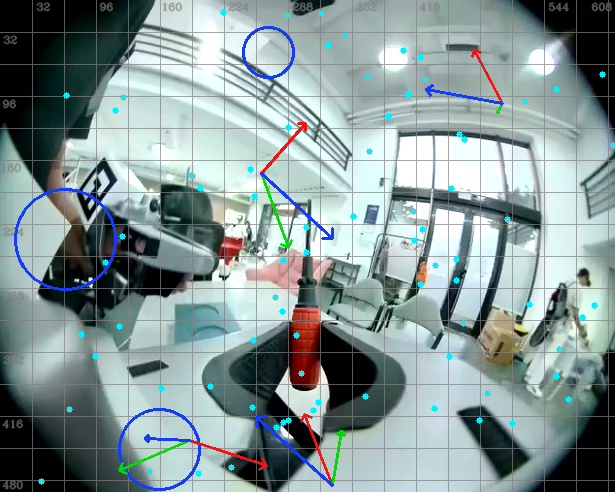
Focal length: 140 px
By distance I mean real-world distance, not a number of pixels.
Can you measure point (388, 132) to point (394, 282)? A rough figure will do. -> 12 ft
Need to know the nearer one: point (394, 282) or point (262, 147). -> point (262, 147)
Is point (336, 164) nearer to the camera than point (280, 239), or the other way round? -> point (336, 164)
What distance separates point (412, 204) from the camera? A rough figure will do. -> 9 ft
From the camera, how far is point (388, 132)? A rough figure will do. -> 9 ft
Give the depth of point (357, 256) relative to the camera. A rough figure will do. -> 11 ft
